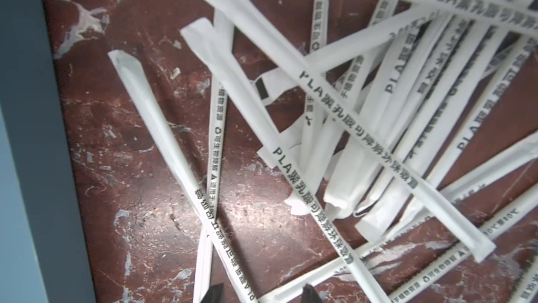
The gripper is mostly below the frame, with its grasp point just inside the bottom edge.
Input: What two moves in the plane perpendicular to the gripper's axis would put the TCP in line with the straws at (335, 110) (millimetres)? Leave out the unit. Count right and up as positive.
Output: (40, 61)
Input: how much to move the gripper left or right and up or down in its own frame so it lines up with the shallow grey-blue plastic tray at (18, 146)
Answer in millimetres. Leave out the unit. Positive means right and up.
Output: (-128, 46)
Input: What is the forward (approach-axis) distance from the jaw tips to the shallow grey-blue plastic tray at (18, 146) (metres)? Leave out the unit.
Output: 0.045
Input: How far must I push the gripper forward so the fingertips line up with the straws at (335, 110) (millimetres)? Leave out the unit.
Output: 60
